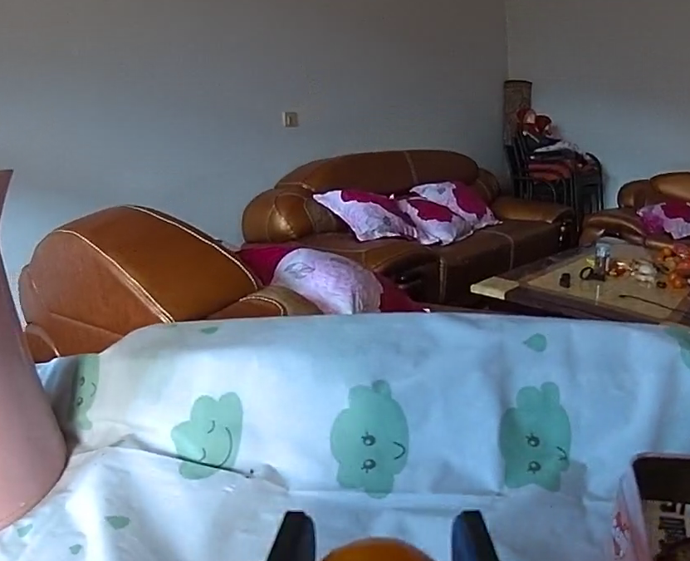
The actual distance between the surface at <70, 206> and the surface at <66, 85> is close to 0.56 m.
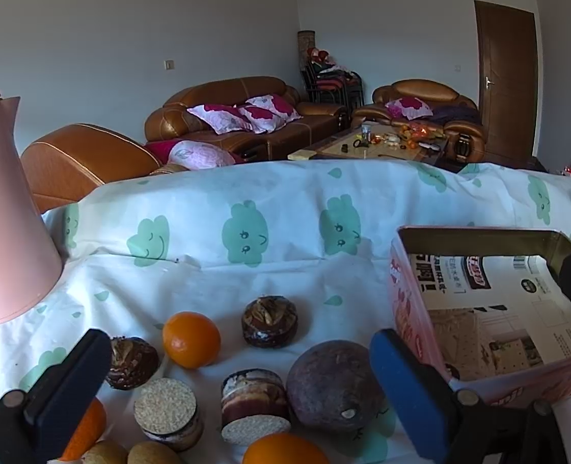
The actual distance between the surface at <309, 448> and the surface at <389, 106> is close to 3.73 m.
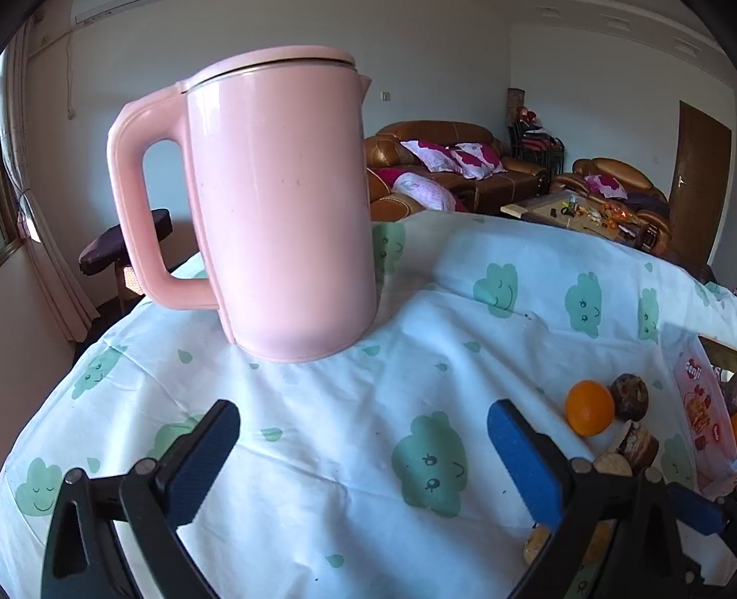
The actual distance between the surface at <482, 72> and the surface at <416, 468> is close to 4.34 m.
